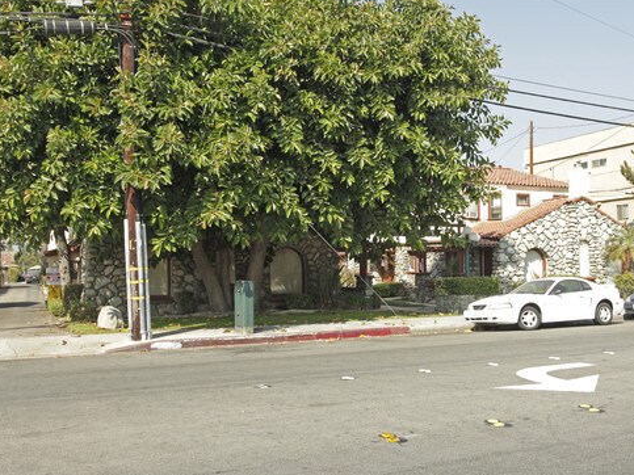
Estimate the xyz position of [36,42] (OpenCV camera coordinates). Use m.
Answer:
(-6.55, -4.56, 16.98)

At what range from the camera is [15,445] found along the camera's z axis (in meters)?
6.70

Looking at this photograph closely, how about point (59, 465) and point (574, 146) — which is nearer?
point (59, 465)

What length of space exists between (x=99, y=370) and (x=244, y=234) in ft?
22.6

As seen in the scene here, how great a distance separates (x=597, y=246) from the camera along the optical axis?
31.1 metres

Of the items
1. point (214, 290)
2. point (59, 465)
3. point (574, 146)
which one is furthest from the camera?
point (574, 146)

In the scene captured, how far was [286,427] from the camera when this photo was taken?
23.3 feet

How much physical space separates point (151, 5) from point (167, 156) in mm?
3678

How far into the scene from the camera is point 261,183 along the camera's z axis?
1676 cm

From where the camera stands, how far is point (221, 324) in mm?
19616

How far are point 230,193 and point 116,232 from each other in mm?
4288

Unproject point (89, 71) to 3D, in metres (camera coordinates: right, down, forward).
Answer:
(-5.29, -3.88, 16.90)

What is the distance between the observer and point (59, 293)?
2772 cm

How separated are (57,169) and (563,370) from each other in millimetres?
11465

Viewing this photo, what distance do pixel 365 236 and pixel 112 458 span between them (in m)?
14.9

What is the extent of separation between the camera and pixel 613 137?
137ft

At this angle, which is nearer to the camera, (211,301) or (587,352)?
(587,352)

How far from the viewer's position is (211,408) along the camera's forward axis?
812 cm

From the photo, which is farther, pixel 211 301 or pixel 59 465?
pixel 211 301

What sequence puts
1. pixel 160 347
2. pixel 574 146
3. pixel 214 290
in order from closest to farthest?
pixel 160 347
pixel 214 290
pixel 574 146

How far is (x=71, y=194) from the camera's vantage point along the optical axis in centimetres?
1702

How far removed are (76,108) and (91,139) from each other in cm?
108

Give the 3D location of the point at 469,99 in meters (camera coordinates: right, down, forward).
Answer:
(4.19, -3.81, 19.34)
